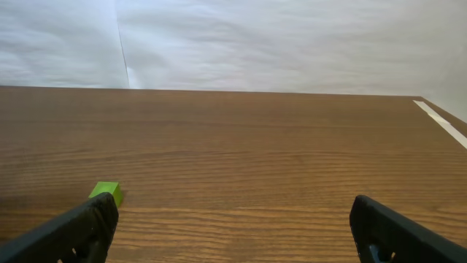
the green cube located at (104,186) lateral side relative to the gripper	Left.
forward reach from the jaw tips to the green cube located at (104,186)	6 in.
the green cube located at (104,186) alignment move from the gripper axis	Left by 7 in; down by 5 in.
